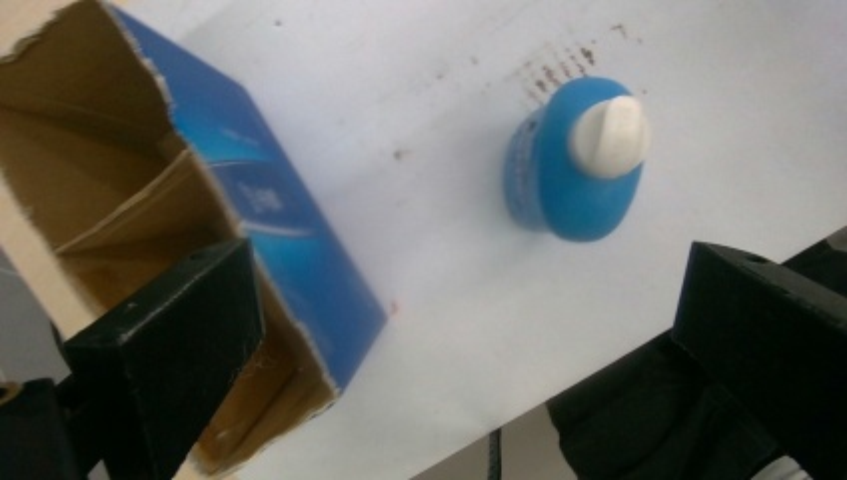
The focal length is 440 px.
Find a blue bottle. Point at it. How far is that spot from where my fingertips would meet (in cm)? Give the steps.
Where the fingertips would meet: at (460, 269), depth ≈ 11.4 cm
Blue bottle: at (580, 141), depth ≈ 18.8 cm
Ahead = object depth − fingertip depth = 18.8 − 11.4 = 7.4 cm
Right of the fingertips ≈ 5.8 cm
Down from the fingertips ≈ -5.1 cm
Straight-line distance = √(ahead² + right² + down²) = √(7.4² + 5.8² + (-5.1)²) = 10.7 cm
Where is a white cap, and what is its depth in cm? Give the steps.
Position in the image: (610, 135)
Edges: (596, 104), (622, 175)
Apparent span = √((622 − 596)² + (175 − 104)²) = 76 px
Physical span ≈ 3.3 cm
Depth = focal length × physical span / apparent span = 440 × 3.3 / 76 = 19.1 cm
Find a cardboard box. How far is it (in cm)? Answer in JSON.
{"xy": [122, 187], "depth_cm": 31.5}
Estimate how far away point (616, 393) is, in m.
0.47
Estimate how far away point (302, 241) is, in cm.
30.2
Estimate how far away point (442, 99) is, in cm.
37.4
